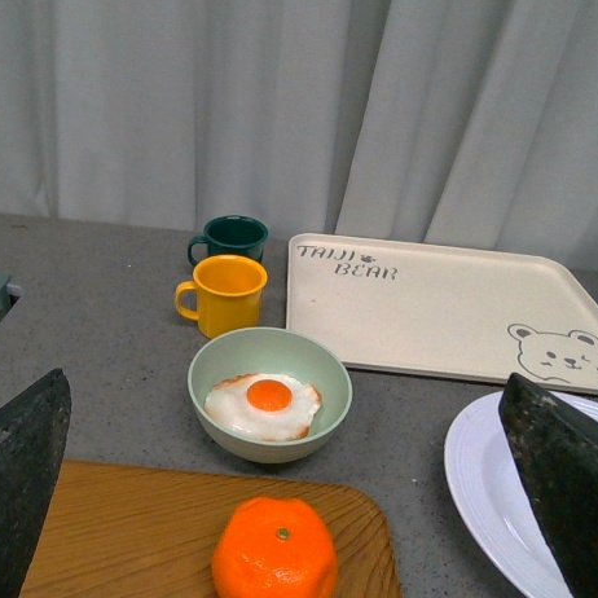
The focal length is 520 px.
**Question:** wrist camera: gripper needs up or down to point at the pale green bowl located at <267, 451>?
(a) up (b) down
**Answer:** (b)

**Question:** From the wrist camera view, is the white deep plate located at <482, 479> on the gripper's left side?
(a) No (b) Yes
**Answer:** (a)

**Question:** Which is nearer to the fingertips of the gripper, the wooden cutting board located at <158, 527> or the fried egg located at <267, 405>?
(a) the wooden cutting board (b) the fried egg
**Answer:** (a)

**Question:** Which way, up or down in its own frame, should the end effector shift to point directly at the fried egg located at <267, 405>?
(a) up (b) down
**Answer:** (b)

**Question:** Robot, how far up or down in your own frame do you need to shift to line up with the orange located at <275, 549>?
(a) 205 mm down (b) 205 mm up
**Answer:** (a)

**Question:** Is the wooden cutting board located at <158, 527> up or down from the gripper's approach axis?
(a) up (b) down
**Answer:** (b)

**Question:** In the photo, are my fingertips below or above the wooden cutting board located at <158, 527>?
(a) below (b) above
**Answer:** (b)

